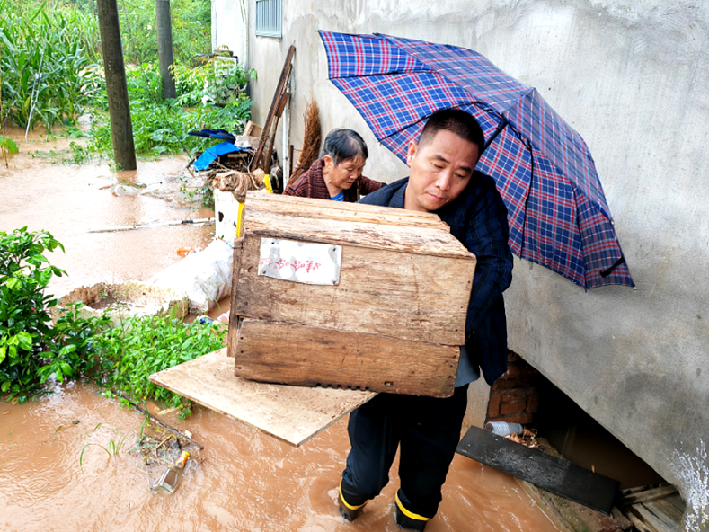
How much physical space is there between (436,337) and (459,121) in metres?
0.70

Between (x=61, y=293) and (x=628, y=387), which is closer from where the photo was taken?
(x=628, y=387)

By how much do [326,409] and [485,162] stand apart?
131 cm

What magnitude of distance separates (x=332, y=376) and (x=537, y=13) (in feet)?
6.09

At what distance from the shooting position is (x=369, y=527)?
2358mm

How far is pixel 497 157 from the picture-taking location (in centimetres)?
216

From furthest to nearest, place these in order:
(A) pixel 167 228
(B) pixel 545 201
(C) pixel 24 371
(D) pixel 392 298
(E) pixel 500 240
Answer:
1. (A) pixel 167 228
2. (C) pixel 24 371
3. (B) pixel 545 201
4. (E) pixel 500 240
5. (D) pixel 392 298

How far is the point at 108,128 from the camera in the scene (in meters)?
10.1

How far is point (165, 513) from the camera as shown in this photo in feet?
7.62

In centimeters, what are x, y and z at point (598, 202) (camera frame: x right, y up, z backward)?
(70, 18, -153)

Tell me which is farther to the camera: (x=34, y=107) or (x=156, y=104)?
(x=156, y=104)

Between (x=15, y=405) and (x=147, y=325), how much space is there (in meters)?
0.82

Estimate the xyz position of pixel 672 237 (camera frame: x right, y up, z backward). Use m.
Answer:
(1.02, 0.09, -1.71)

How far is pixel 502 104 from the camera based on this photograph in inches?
57.5

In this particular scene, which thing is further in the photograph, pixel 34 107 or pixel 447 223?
pixel 34 107

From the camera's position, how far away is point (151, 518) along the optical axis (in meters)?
2.29

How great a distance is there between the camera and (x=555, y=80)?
2233 mm

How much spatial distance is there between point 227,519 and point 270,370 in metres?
1.27

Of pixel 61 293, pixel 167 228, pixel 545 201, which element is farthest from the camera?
pixel 167 228

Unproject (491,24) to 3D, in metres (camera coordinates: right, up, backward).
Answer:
(0.69, 1.21, -2.66)

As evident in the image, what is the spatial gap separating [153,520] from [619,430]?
1.96 metres

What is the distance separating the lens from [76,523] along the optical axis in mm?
2237

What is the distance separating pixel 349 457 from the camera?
2207 mm
